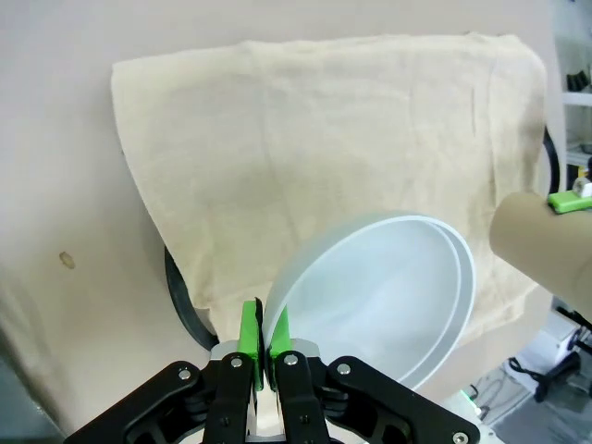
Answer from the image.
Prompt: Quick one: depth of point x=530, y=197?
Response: That's 22.5 cm.

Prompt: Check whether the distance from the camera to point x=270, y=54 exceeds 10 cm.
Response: yep

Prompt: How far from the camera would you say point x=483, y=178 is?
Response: The camera is 29.7 cm from point x=483, y=178.

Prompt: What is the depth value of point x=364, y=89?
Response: The depth is 23.4 cm.

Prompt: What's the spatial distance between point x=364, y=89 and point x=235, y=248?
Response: My estimate is 15.3 cm.

